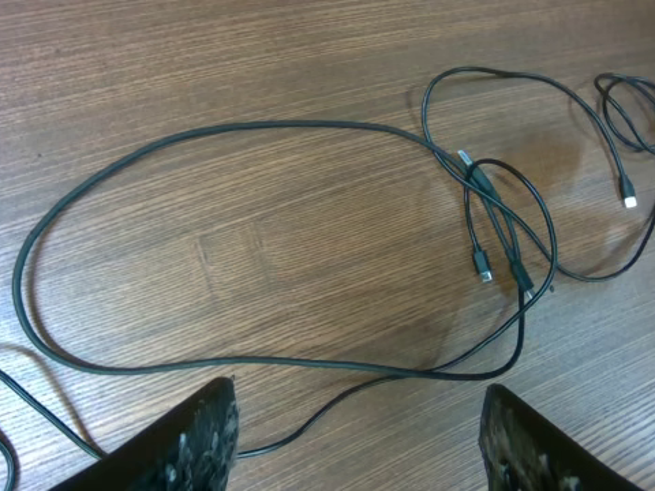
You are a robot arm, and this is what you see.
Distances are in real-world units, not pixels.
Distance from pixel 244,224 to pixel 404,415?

Roughly 0.169m in a straight line.

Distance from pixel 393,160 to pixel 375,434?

Roughly 0.195m in a straight line.

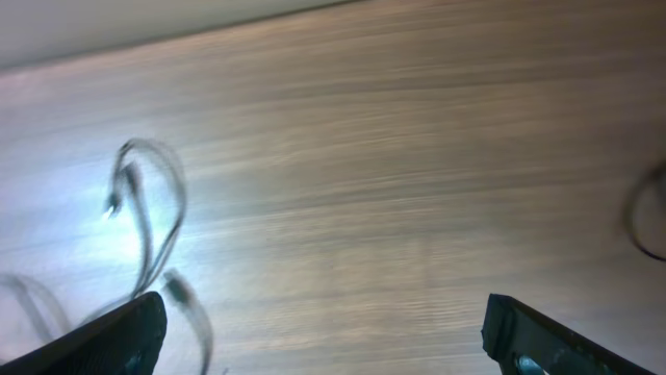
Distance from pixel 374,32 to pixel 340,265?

Roughly 0.274m in a straight line.

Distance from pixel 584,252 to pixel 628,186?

Roughly 0.087m in a straight line.

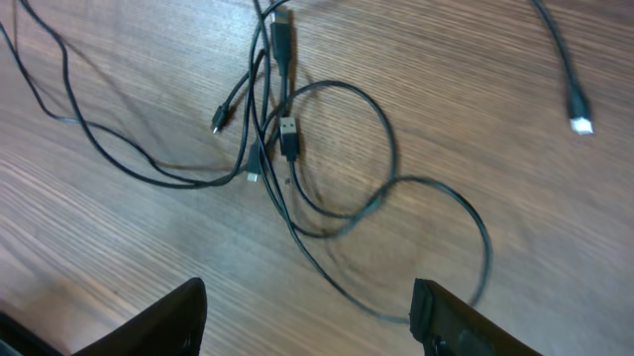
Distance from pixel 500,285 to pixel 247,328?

Roughly 0.219m in a straight line.

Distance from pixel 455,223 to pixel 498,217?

Roughly 0.028m in a straight line.

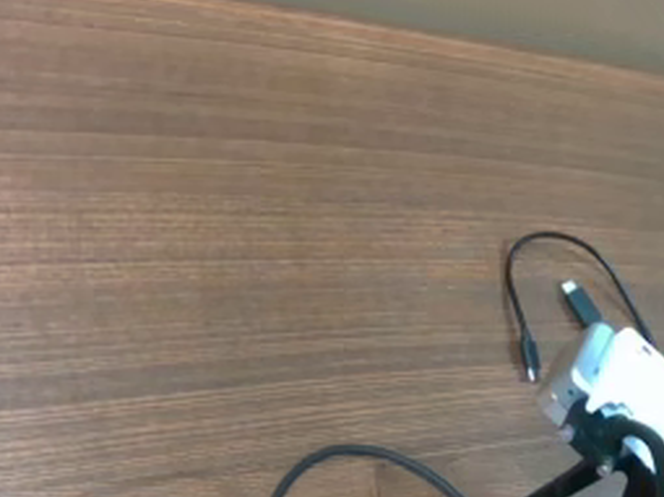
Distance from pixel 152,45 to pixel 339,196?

Roughly 0.129m in a straight line.

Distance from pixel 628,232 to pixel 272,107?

Roughly 0.239m in a straight line.

